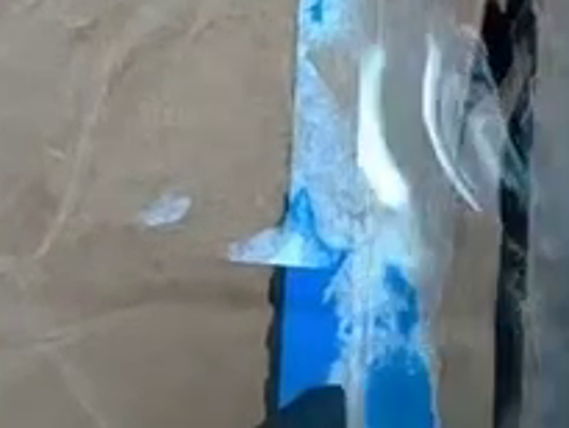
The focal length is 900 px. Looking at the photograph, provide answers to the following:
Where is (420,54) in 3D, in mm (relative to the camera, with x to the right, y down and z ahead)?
(17, -20, 113)

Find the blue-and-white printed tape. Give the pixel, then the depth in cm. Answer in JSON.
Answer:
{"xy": [384, 368], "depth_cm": 10.7}

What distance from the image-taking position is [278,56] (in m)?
0.123

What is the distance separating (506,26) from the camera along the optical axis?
0.111m

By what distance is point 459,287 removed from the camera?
0.107 metres

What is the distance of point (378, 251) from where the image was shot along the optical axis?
11.0 centimetres

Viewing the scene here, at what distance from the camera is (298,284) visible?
0.367ft

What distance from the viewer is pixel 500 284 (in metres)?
0.106

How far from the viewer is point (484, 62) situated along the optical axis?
0.111 m

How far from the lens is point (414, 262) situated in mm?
109
